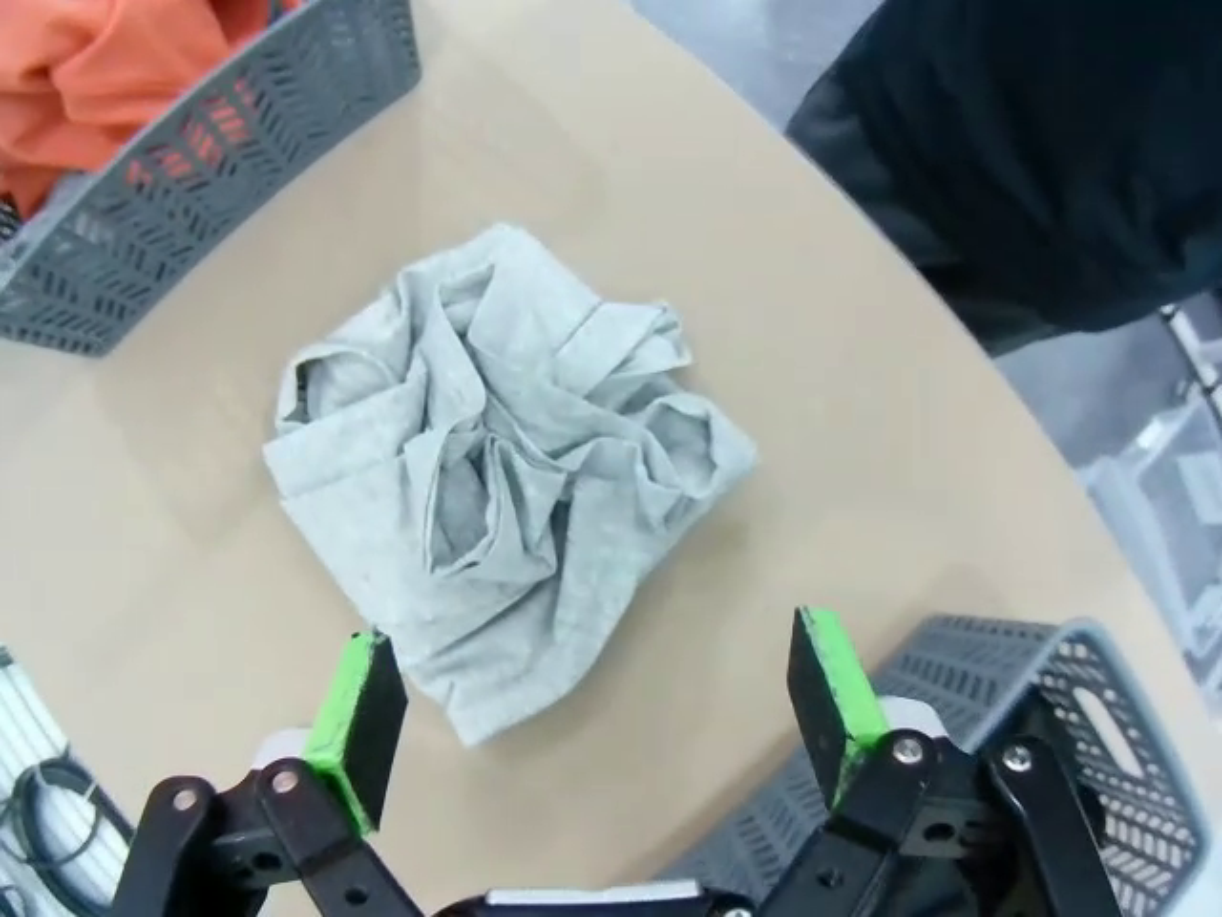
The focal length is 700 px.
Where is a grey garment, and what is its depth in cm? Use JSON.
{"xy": [489, 453], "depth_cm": 30.6}
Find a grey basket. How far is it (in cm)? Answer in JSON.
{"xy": [337, 58], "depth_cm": 29.2}
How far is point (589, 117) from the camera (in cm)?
37.4
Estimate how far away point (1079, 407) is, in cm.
133.0
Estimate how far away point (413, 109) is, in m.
0.37
